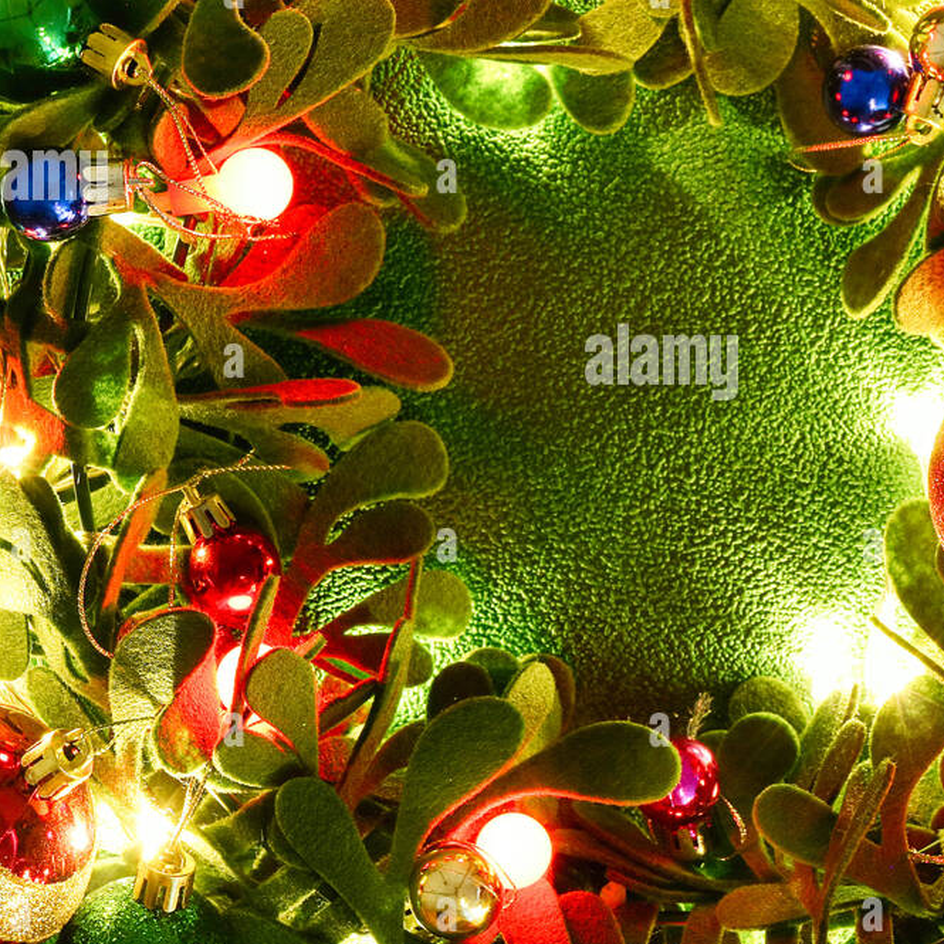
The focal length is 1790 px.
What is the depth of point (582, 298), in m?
0.473
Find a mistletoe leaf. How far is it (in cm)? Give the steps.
Position in the image: (450, 768)
Endpoints: (386, 872), (501, 697)
Size in the image = sqrt((501 - 386)**2 + (872 - 697)**2) = 209 px
Actual size ~ 4.7 cm
Depth = focal length * actual size / size in the image = 1790 * 4.7 / 209 = 40.3 cm
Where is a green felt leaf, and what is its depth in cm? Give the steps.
Position in the image: (594, 768)
Endpoints: (489, 785), (679, 757)
Size in the image = sqrt((679 - 489)**2 + (785 - 757)**2) = 192 px
Actual size ~ 4.4 cm
Depth = focal length * actual size / size in the image = 1790 * 4.4 / 192 = 41.0 cm
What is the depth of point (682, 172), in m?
0.473
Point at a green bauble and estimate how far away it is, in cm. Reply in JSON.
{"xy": [23, 9], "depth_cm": 37.8}
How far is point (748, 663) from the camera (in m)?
0.479
